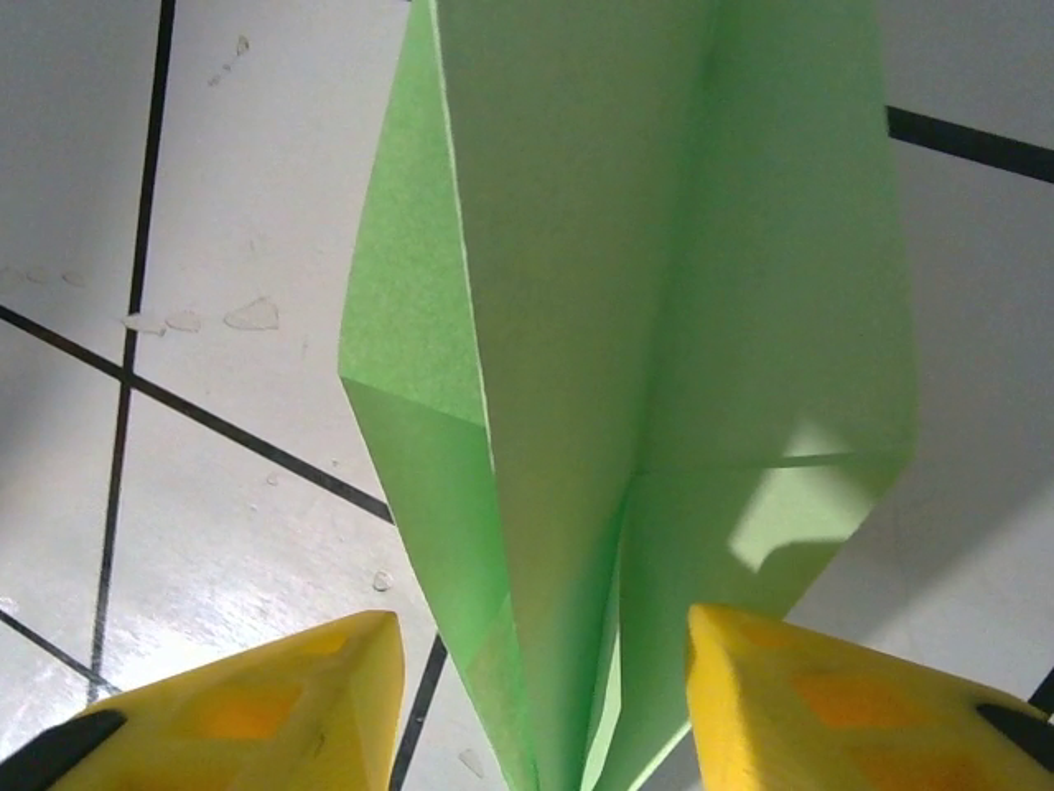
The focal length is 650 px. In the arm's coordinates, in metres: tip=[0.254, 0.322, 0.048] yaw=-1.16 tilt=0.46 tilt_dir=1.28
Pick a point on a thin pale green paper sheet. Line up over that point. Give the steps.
Thin pale green paper sheet: pixel (676, 333)
Spot straight below the gripper: (554, 622)
Error right in the image ≈ 0.015 m
Error up in the image ≈ 0.042 m
Image right, in the arm's axes = (cos(yaw), sin(yaw)) = (cos(-1.16), sin(-1.16)) = (0.399, -0.917)
Image up, in the arm's axes = (-sin(yaw), cos(yaw)) = (0.917, 0.399)
Move = error right × image right + error up × image up = 0.015 × (0.399, -0.917) + 0.042 × (0.917, 0.399) = (0.044, 0.003) m
Goal = tip + move = (0.254, 0.322) + (0.044, 0.003) = (0.298, 0.325) m
Distance to move = √(0.044² + 0.003²) = 0.044 m
Lined up before the move (within 0.02 m)? 0.044 ≥ 0.02, so no
